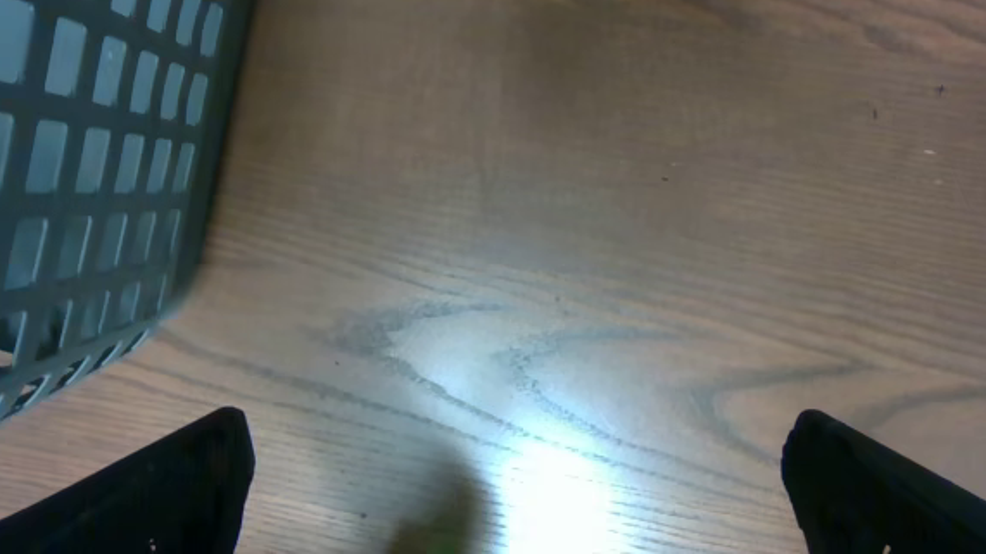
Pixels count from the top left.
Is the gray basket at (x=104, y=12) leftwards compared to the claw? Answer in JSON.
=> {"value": true}
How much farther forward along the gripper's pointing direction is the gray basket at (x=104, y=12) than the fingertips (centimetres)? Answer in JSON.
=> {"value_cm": 15.6}
